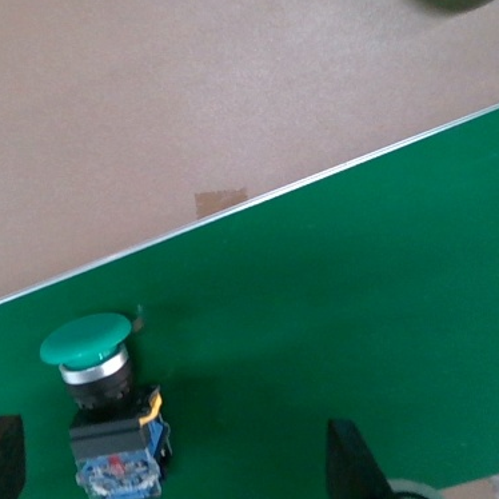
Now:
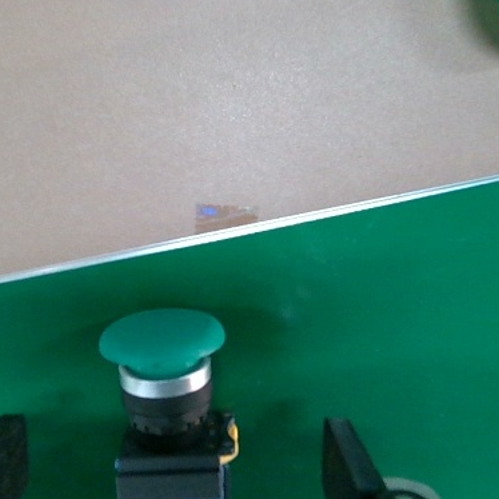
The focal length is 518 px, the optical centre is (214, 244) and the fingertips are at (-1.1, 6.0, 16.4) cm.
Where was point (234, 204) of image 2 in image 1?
[225, 189]
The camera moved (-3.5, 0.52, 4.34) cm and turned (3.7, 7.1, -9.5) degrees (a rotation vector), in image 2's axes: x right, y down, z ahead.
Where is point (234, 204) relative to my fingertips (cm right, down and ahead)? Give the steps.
In image 1: (225, 189)
Lens distortion: small
With the camera's turn undone = (225, 189) rotated by (-3.7, -7.1, 9.5) degrees = (167, 220)
Disparity in x = 167 - 234 = -67 px
Pixels from centre = 167 - 214 = -47 px
Depth = (focal length * move right - pixels from centre * move ahead) / disparity = (518 * (-3.5) - (-47) * 4.34) / (-67) = (-1813 - (-203.98)) / (-67) = -1609.02 / (-67) = 24.0 cm
Right of the camera = (x - centre x) * depth / focal length = (234 - 214) * 24.0 / 518 = 0.9 cm
Down from the camera = (y - centre y) * depth / focal length = (204 - 244) * 24.0 / 518 = -1.9 cm
From the fingertips = (right, down, depth) - fingertips = (0.9, -1.9, 24.0) - (-1.1, 6.0, 16.4) = (2.0, -7.9, 7.6) cm
Between the fingers? no
